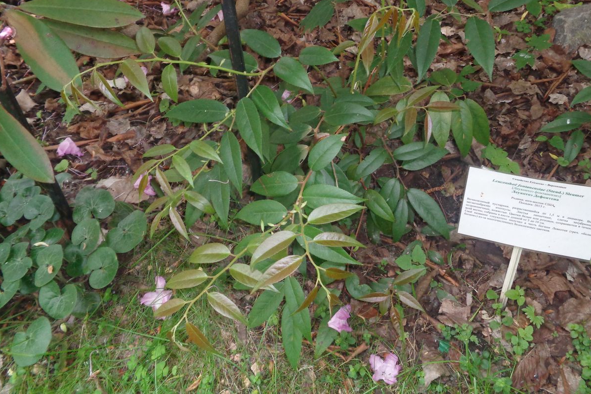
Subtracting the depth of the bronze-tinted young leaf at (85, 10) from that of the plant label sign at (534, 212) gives 157 mm.
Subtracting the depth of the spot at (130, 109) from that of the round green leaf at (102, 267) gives -306 mm.
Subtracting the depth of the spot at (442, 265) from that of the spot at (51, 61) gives -314 mm.
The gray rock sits 1125 mm from the camera.
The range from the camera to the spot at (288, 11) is 1289 mm.
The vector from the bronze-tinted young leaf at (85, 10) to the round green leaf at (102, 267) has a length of 392 mm.
